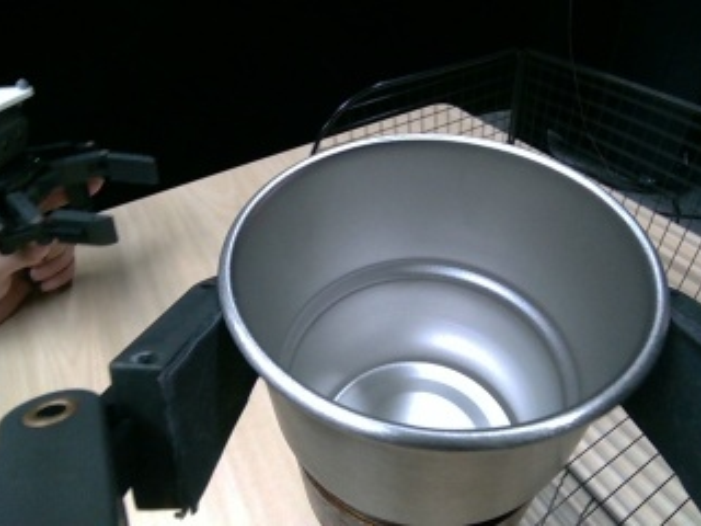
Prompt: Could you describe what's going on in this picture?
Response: A dark gripper is holding a round, open-topped container above a light wood-look table. Black wire mesh runs along the right side, and a hand is visible near another dark gripper-like device on the left. The background is mostly dark.

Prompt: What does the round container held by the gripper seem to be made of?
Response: It seems to be made of metal, probably stainless steel.

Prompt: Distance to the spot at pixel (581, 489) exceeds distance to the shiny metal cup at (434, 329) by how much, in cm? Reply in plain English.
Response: 13.8 centimeters.

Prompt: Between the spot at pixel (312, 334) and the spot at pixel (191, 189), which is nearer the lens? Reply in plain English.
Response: The spot at pixel (312, 334), I think.

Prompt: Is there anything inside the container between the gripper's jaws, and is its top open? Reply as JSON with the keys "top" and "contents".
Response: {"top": "open", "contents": "empty"}

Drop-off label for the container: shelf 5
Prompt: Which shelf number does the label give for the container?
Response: The label says the container should go on shelf 5.

